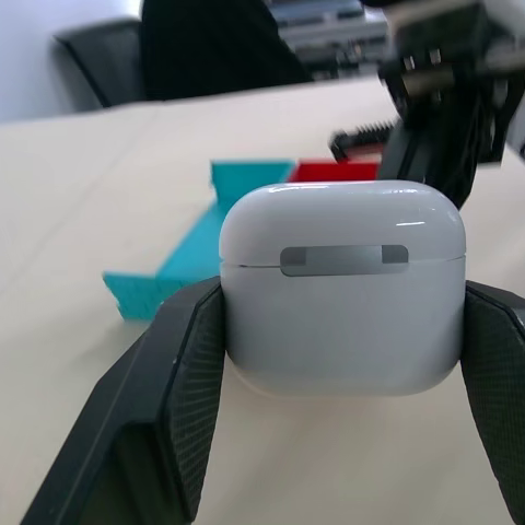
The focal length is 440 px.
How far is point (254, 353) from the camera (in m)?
0.090
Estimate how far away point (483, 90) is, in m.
0.162
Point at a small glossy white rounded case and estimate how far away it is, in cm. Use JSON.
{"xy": [342, 273], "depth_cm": 8.7}
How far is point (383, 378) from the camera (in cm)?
8.9
